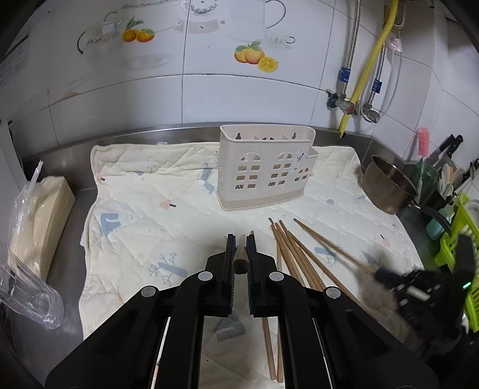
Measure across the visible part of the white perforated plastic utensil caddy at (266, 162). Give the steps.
True span ≈ 15.6 cm
Edge pixels: (266, 205), (267, 124)
Span in pixels = √((267 − 266)² + (205 − 124)²) = 81 px
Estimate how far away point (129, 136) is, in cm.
31.2
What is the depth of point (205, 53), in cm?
27.6
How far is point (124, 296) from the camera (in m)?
0.189
